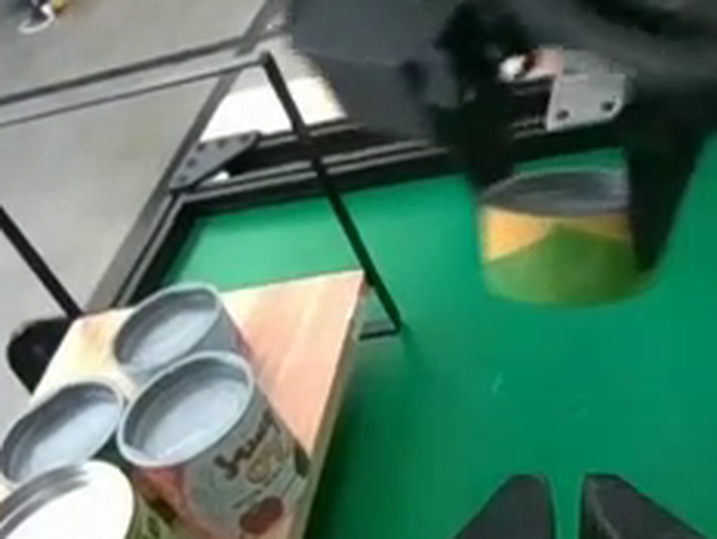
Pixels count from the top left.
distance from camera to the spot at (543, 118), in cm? I'd estimate 67 centimeters.
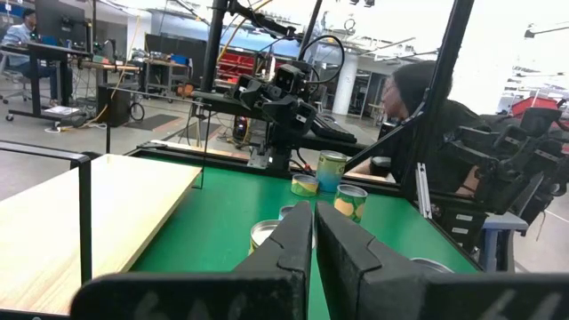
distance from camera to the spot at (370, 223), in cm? I'd estimate 61 centimeters.
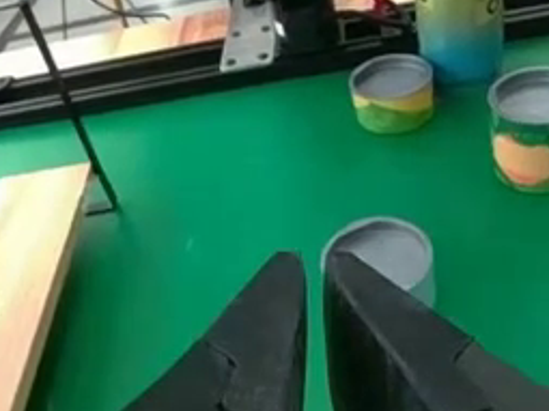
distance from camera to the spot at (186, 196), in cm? I'd estimate 55 centimeters.
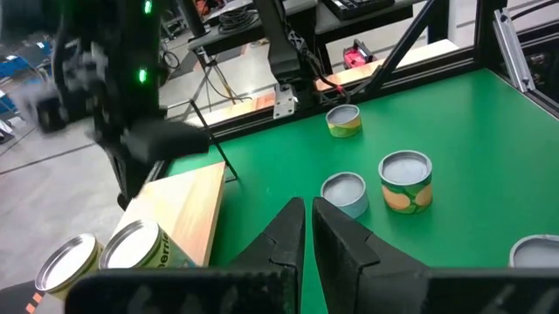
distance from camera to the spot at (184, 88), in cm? I'd estimate 395 centimeters.
